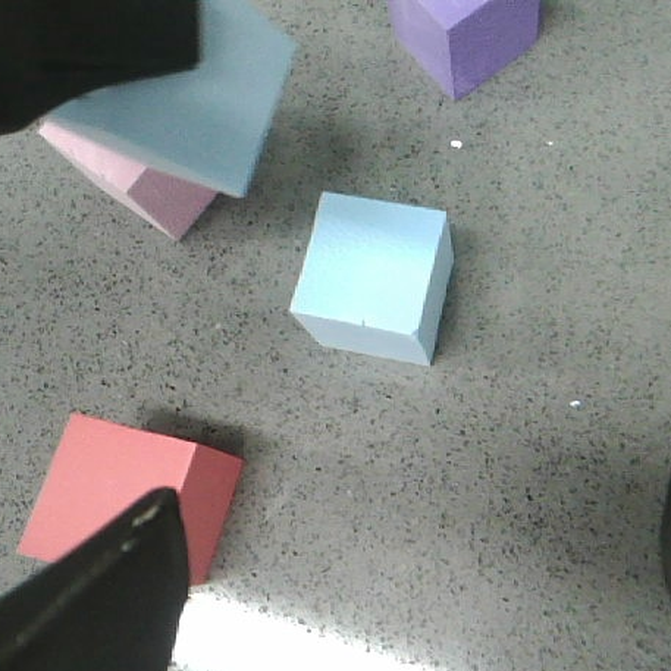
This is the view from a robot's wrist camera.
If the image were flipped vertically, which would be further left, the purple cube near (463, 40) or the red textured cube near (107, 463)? The red textured cube
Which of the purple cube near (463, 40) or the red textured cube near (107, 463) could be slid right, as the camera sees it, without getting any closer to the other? The purple cube
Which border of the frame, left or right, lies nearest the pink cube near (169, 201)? Left
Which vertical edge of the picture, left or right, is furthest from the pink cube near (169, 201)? Right
